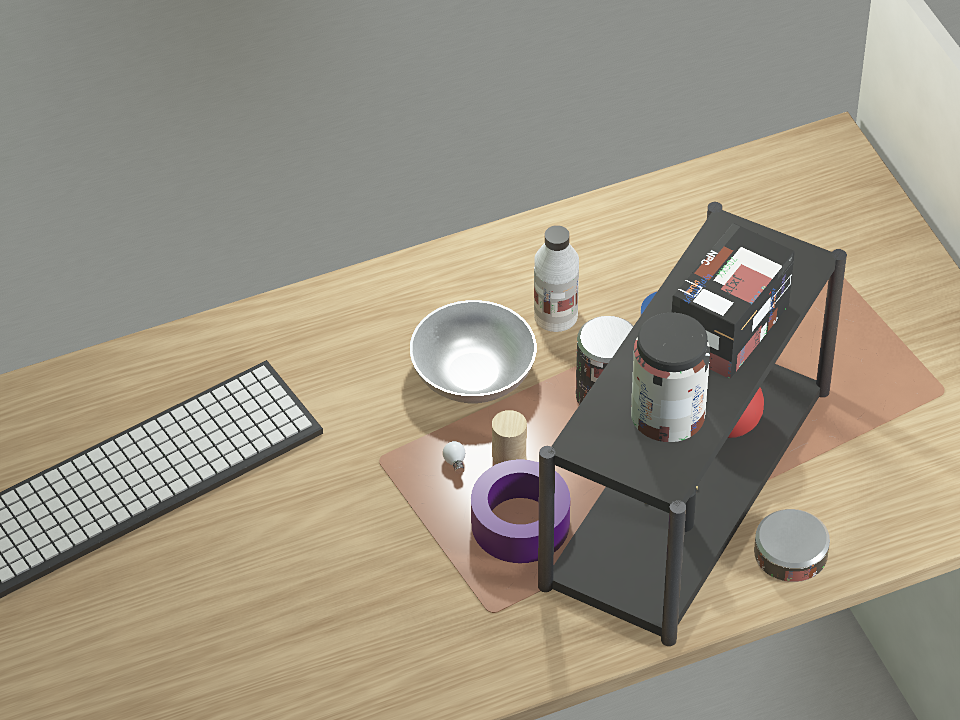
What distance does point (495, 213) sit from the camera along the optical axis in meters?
5.059

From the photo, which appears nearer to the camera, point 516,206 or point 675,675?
point 675,675

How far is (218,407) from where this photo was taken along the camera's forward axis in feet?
11.574

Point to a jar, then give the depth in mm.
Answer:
(670, 377), 3104 mm

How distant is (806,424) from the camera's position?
138.67 inches

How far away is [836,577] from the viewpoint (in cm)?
337.6

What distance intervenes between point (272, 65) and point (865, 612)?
5.161 feet

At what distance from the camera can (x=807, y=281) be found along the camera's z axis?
3.342 metres

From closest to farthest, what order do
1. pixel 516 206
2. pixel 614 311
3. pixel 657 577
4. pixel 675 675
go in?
pixel 657 577
pixel 614 311
pixel 675 675
pixel 516 206

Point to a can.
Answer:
(791, 545)

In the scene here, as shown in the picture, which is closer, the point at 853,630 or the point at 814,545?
the point at 814,545

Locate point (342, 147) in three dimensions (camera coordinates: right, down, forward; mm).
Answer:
(-241, -373, 5166)

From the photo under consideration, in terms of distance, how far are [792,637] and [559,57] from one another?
4.329 feet

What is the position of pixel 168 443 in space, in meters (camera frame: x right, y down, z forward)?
(-0.369, 0.099, 3.492)

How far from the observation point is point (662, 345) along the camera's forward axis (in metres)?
3.108

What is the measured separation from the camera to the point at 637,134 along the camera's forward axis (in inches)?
203.95

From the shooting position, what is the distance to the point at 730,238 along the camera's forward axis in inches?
128.44

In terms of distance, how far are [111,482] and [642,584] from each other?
63.6 centimetres

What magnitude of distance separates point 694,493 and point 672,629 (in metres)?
0.164
